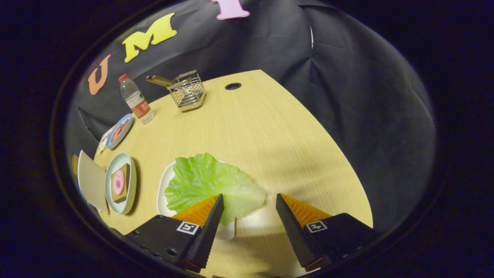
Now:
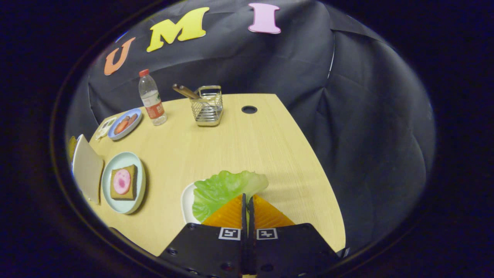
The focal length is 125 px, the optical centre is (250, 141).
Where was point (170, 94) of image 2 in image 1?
[156, 94]
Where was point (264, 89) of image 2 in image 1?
[249, 68]
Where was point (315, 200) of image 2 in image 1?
[326, 170]
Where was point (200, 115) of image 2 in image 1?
[183, 102]
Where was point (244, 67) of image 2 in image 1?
[222, 52]
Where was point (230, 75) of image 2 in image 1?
[211, 62]
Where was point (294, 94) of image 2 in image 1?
[283, 68]
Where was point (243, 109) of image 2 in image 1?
[226, 87]
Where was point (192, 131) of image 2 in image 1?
[176, 118]
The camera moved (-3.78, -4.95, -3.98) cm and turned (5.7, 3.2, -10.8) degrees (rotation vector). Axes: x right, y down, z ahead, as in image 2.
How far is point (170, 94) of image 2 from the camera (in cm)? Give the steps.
In image 1: (156, 94)
Lens distortion: too large to triangulate
Depth ≈ 56.6 cm
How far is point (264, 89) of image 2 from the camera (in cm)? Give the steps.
In image 1: (249, 68)
Lens distortion: too large to triangulate
Depth ≈ 67.2 cm
